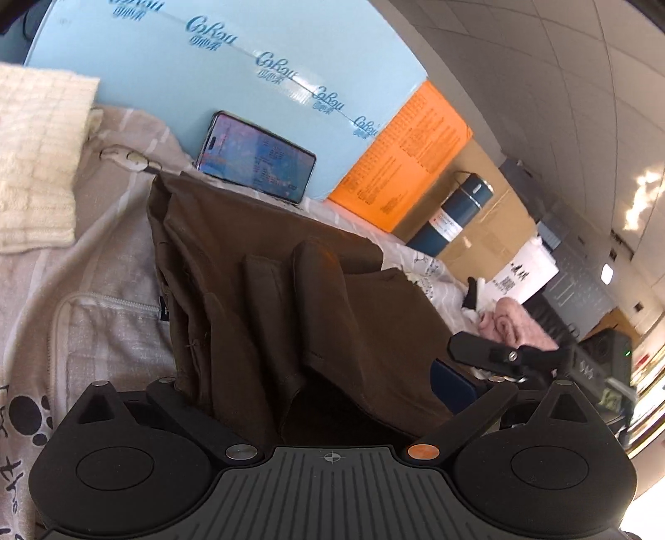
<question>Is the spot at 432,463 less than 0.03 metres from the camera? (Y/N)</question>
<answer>N</answer>
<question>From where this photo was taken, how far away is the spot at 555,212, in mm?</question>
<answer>approximately 4766 millimetres</answer>
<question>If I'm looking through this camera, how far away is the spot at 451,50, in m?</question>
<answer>approximately 3.117 metres</answer>
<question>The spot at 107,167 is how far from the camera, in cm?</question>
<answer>approximately 18.2 centimetres</answer>
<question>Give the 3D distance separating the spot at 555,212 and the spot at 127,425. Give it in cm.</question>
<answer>approximately 655.1 centimetres</answer>
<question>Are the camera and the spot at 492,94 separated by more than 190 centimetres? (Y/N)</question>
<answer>Y</answer>
